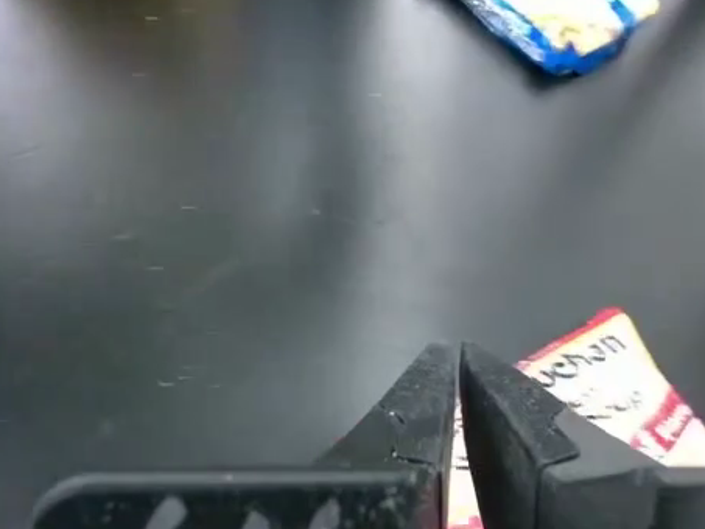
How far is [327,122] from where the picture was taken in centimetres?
28.1

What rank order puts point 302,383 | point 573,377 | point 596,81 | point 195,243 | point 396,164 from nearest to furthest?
point 573,377, point 302,383, point 195,243, point 396,164, point 596,81

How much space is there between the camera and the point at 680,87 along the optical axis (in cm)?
31.8

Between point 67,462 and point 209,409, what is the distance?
5.3 centimetres

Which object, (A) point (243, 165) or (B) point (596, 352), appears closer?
(B) point (596, 352)

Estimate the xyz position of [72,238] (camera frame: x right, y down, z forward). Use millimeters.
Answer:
(-126, -11, 243)

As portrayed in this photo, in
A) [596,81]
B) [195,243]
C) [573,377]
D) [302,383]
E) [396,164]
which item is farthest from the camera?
[596,81]

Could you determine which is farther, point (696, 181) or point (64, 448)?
point (696, 181)

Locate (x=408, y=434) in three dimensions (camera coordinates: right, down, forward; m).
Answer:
(0.007, 0.022, 0.065)

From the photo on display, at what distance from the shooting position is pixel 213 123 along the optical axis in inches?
10.82

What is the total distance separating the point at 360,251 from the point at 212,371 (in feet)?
0.28

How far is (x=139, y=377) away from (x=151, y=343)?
15 mm

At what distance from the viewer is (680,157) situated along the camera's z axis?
292 millimetres

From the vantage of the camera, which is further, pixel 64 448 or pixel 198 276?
pixel 198 276

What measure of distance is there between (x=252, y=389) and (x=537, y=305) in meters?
0.14

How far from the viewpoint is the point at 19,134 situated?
0.26 m

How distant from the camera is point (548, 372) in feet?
0.64

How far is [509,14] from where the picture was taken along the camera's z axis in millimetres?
306

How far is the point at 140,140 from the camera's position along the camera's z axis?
0.27 m

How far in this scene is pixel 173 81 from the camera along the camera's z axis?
285 millimetres

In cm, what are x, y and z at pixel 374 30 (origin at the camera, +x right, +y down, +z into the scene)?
(1.4, -14.4, 31.3)

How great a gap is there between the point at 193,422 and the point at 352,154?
152 mm

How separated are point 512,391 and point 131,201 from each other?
22.4cm
